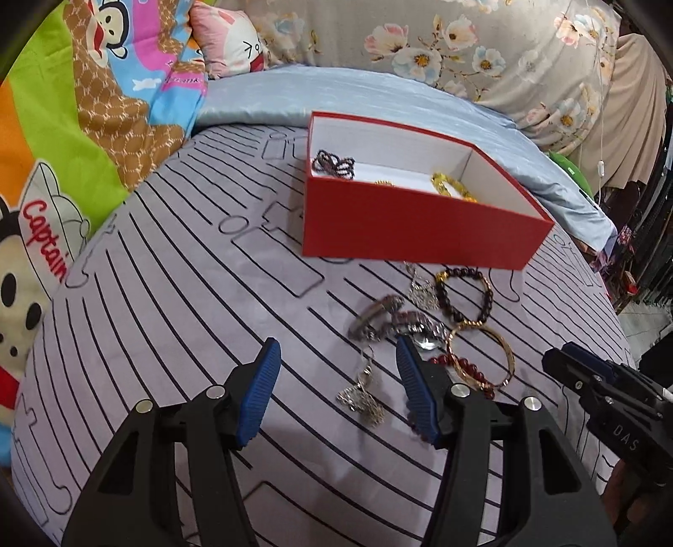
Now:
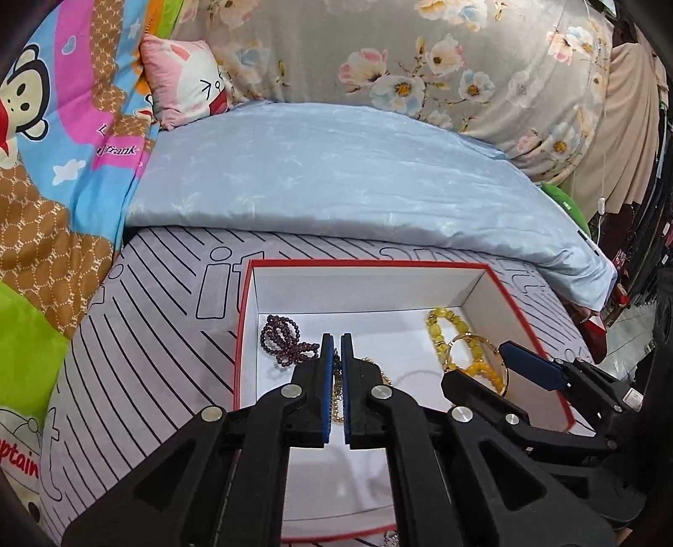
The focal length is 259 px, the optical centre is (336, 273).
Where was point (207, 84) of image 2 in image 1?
[248, 46]
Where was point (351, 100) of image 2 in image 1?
[375, 67]
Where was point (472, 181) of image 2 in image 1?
[477, 129]
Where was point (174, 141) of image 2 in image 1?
[225, 83]
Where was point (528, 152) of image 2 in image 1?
[537, 124]
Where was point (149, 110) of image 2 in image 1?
[202, 60]
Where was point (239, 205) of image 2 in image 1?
[293, 108]
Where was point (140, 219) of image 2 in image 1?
[211, 117]
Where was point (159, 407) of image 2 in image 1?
[227, 195]
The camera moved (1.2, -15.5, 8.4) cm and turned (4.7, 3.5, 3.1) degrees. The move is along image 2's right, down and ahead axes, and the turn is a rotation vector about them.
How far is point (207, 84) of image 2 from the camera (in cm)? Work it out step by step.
Same point in image 1: (248, 46)
Lens distortion: too large to triangulate
Depth by eye ≈ 59.2 cm
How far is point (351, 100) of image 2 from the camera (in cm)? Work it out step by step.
Same point in image 1: (375, 67)
Lens distortion: too large to triangulate
Depth by eye ≈ 86.5 cm
